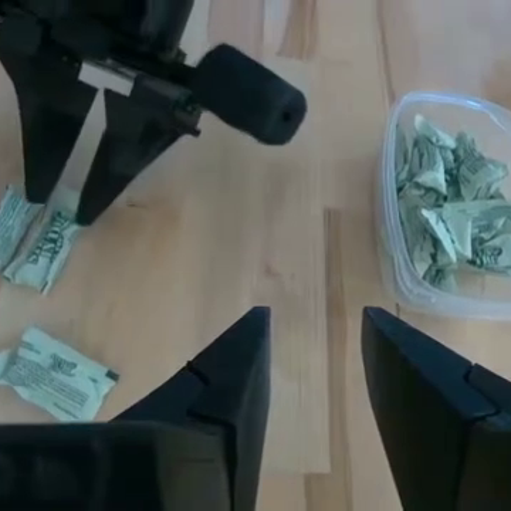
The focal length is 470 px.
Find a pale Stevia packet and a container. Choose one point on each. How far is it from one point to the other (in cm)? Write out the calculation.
Pale Stevia packet: at (53, 376), depth ≈ 22.2 cm
Container: at (488, 127), depth ≈ 30.9 cm
Offset in the image plane ≈ 28.7 cm
Depth offset = 30.9 - 22.2 = 8.7 cm
Distance = sqrt(offset in the image plane^2 + depth offset^2) = sqrt(28.7^2 + 8.7^2) = 30.0 cm
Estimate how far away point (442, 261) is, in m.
0.27
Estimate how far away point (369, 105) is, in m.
0.34
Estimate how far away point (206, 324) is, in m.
0.25
